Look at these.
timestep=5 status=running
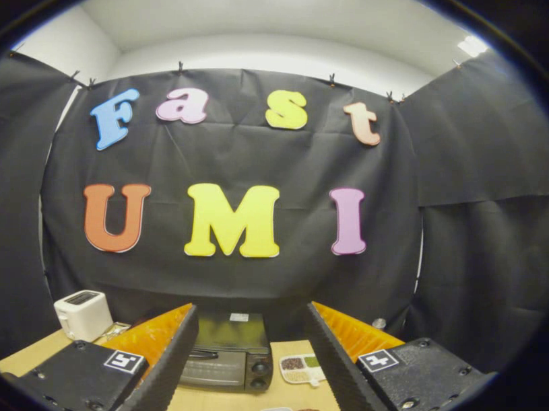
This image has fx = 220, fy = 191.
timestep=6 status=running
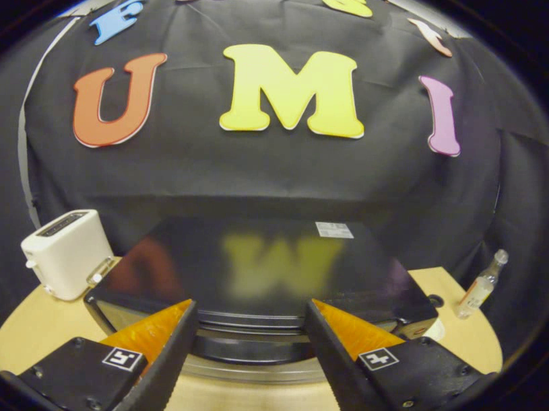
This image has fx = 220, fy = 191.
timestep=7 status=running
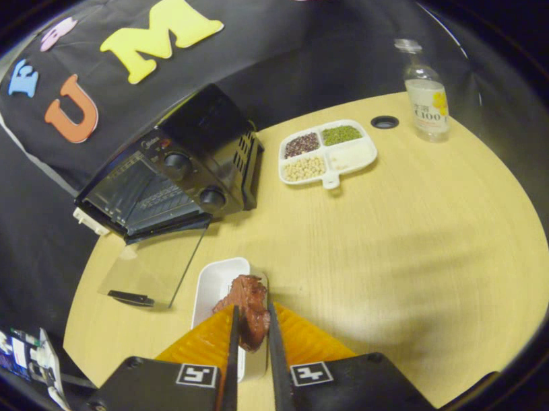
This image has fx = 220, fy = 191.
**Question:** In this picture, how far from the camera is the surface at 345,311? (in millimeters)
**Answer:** 182 mm.

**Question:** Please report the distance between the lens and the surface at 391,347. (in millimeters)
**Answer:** 132 mm.

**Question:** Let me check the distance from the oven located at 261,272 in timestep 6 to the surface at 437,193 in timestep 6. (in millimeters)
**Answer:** 637 mm.

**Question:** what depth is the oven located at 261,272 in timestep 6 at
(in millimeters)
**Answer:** 192 mm.

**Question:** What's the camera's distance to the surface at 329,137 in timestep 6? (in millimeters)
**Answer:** 484 mm.

